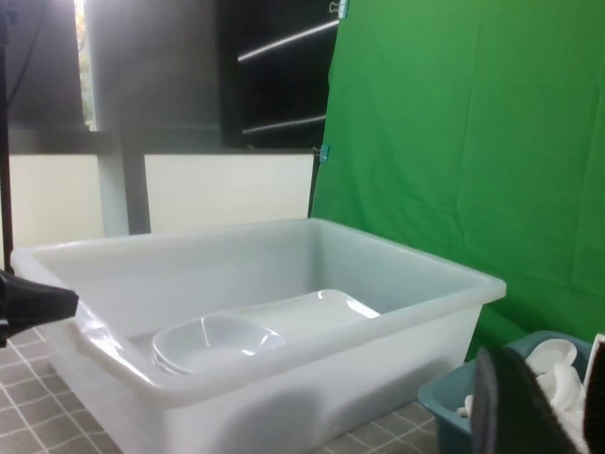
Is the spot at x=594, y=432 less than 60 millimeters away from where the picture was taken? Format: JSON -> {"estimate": false}
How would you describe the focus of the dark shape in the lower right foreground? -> The dark shape in the lower right foreground appears blurred.
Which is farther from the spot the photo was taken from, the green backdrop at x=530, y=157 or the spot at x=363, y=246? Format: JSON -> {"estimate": "spot at x=363, y=246"}
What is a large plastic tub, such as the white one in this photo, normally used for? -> It is normally used for holding, storing or carrying items.
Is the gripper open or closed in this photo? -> The photo does not show the gripper clearly enough to determine whether it is open or closed.
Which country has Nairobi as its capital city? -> Kenya
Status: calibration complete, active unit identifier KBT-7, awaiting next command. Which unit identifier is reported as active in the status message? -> KBT-7
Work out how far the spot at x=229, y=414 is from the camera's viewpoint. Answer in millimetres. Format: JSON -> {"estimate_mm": 496}
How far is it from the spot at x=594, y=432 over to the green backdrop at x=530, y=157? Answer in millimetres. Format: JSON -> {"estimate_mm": 694}
